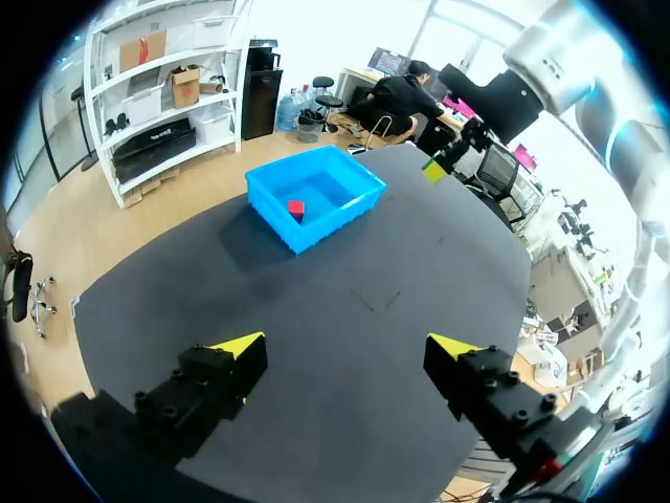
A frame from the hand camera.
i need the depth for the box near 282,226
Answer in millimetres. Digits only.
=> 342
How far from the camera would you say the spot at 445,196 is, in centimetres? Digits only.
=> 63.0
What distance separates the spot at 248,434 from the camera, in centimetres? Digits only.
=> 18.8
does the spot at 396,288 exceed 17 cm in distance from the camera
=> yep
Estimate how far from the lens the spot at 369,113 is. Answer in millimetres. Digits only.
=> 1628
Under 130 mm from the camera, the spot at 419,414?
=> nope
